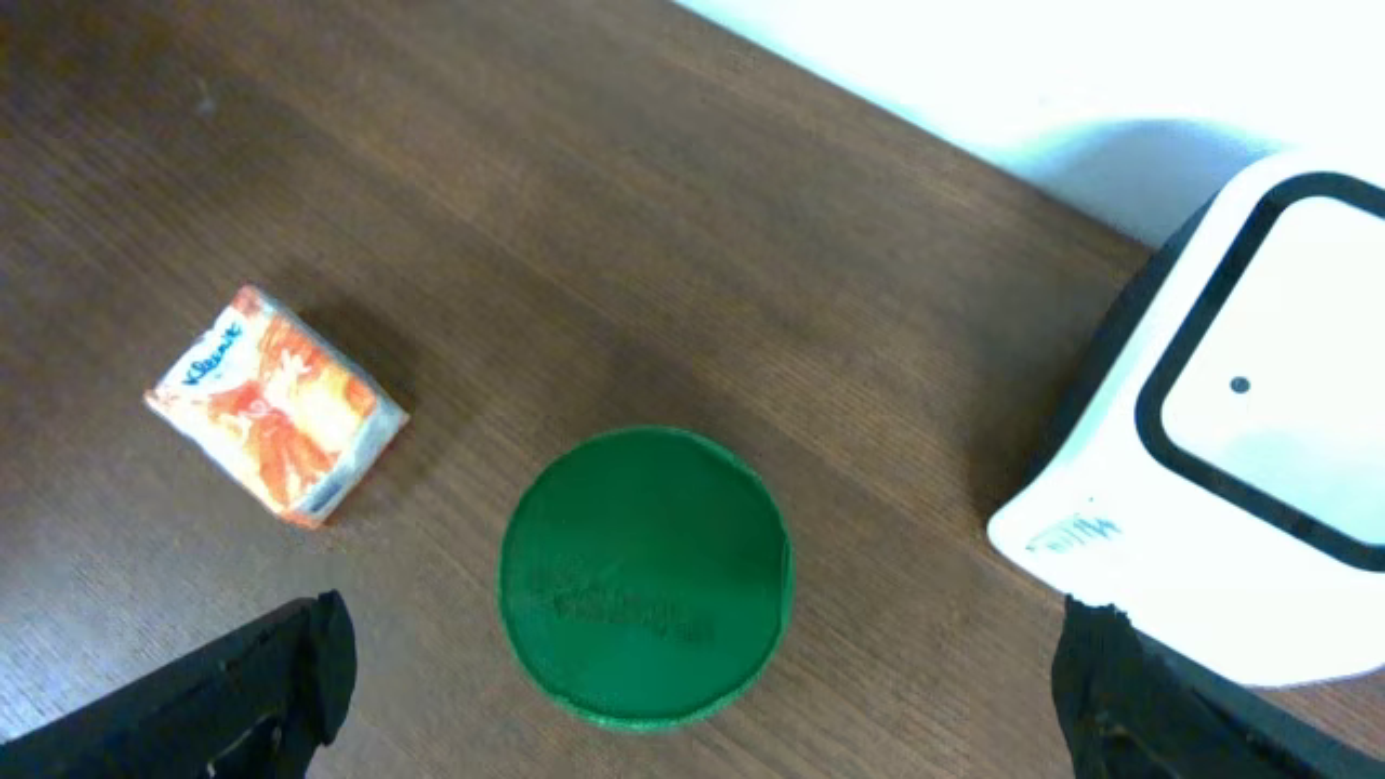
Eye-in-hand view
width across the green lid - 6 cm.
